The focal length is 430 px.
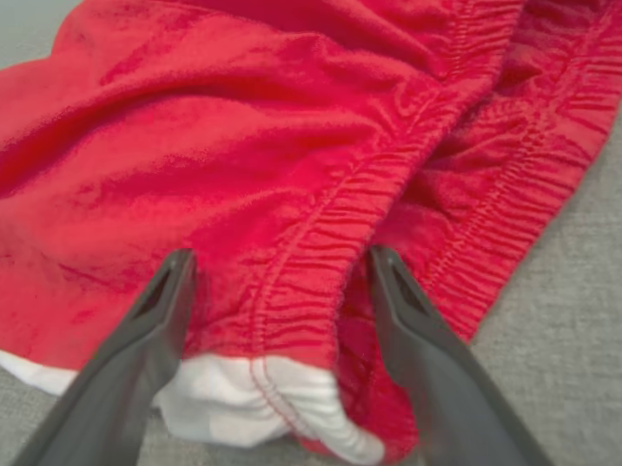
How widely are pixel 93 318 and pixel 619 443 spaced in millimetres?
134

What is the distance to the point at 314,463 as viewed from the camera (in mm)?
101

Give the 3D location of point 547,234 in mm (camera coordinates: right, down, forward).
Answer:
(60, 0, 116)

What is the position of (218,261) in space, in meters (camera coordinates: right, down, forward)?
(-0.026, 0.008, 0.118)

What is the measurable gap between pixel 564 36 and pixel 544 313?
0.094 metres

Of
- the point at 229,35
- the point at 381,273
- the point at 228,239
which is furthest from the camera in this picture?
the point at 229,35

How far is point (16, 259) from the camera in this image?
0.463ft

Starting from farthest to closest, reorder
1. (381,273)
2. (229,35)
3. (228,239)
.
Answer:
(229,35)
(228,239)
(381,273)

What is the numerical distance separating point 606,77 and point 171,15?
0.470 feet

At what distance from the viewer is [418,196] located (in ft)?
0.408

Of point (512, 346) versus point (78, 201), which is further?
point (78, 201)

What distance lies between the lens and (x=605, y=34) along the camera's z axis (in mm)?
141

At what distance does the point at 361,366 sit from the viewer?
0.338ft

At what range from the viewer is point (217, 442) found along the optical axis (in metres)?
0.099

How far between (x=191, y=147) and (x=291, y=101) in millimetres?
36

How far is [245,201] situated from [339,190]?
2.9cm

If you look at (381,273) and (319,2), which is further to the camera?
(319,2)

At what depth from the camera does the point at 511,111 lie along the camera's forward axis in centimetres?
12.7

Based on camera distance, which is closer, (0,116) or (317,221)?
(317,221)

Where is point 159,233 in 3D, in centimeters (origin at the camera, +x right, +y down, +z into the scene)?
(-4.5, 0.0, 12.4)

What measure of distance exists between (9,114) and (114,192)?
76 mm

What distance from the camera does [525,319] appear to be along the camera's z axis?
10.6 cm

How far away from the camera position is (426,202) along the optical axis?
0.405 ft
